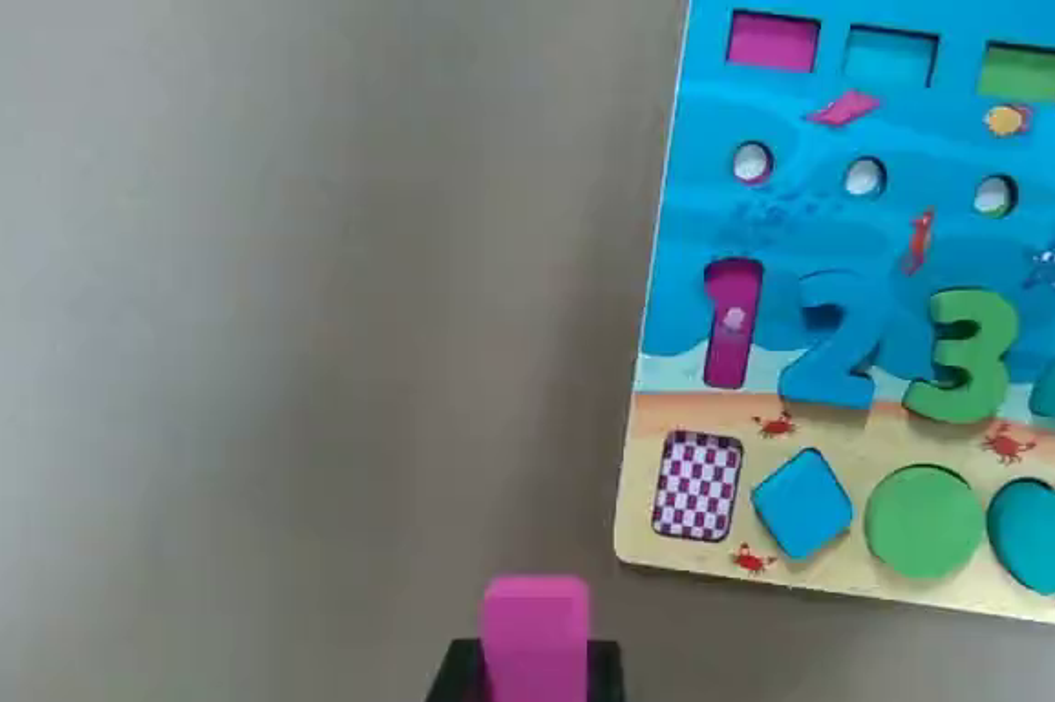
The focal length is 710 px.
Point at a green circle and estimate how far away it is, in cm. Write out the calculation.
Position in the image: (924, 512)
Endpoints: (865, 521), (982, 521)
Size in pixels = 982 - 865 = 117 px
Real size ≈ 3.5 cm
Distance = focal length × real size / size in pixels = 710 × 3.5 / 117 = 21.2 cm
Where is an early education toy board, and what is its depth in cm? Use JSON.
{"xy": [895, 382], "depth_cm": 21.4}
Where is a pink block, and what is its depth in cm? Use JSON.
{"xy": [532, 629], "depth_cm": 14.8}
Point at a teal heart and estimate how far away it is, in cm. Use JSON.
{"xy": [1054, 538], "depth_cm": 21.6}
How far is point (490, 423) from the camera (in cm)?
22.6
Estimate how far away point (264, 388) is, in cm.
22.8
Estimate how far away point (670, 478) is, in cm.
22.3
